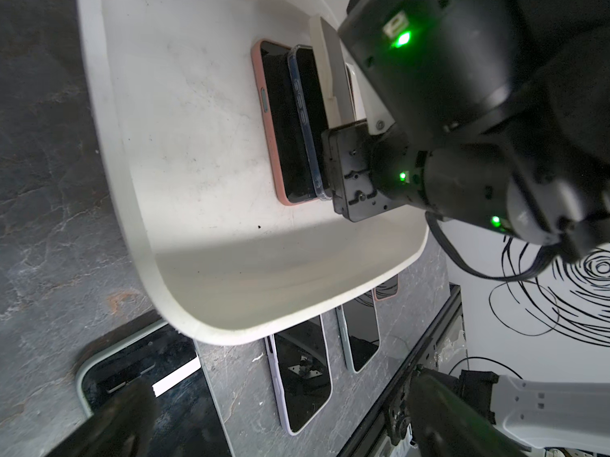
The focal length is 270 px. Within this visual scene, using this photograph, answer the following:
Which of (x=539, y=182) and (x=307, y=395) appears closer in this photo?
(x=539, y=182)

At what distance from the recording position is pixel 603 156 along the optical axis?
9.6 centimetres

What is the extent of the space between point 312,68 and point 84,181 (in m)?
0.226

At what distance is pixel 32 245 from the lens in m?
0.140

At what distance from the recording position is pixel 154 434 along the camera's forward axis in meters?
0.176

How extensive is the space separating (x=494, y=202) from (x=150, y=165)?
0.203m

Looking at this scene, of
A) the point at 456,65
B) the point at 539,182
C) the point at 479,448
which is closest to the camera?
the point at 479,448

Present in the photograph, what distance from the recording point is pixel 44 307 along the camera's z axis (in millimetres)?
143

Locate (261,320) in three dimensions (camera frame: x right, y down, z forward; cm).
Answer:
(-2.8, 5.3, 16.6)

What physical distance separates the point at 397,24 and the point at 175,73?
18.2cm

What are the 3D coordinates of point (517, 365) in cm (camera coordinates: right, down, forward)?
(48.7, 29.9, 67.0)

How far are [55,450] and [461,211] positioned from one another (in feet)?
0.538

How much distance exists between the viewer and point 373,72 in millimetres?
103

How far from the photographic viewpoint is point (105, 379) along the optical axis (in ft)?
0.516

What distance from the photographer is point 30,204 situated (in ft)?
0.460

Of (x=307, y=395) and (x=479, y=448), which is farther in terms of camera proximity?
(x=307, y=395)

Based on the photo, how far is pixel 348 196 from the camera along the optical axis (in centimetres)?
21.4
